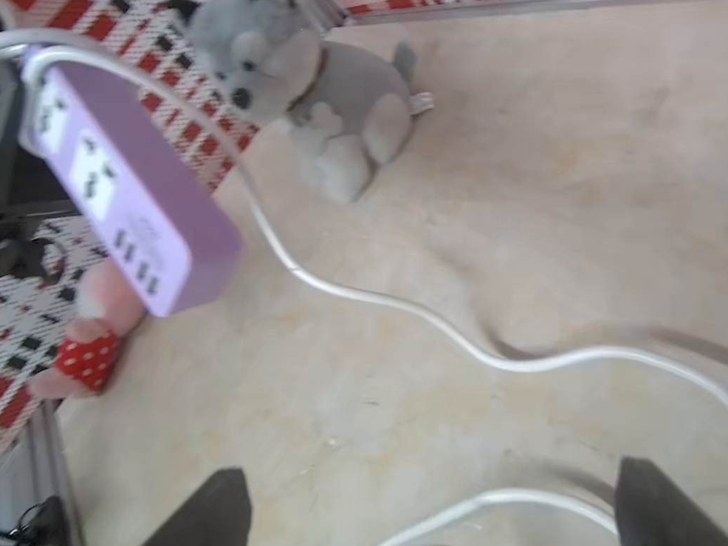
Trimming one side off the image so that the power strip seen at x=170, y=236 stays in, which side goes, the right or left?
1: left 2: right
2
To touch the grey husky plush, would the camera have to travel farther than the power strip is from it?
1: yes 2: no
1
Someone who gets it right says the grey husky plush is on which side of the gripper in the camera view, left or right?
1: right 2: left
2
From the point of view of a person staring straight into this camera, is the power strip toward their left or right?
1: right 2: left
1
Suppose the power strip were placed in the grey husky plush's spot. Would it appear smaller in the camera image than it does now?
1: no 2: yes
2
